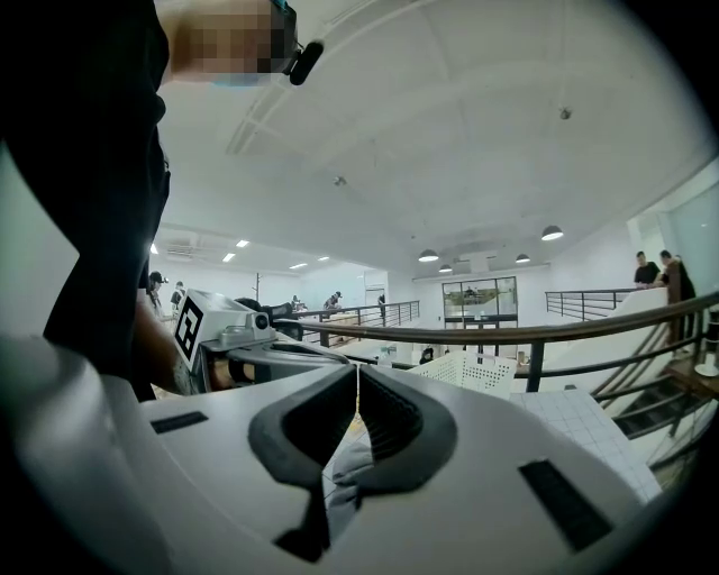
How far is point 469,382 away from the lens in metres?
0.592

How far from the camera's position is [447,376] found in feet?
2.004

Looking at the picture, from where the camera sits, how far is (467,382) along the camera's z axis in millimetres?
596

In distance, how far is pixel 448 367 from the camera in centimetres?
61.9

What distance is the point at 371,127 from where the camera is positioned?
5.925 ft
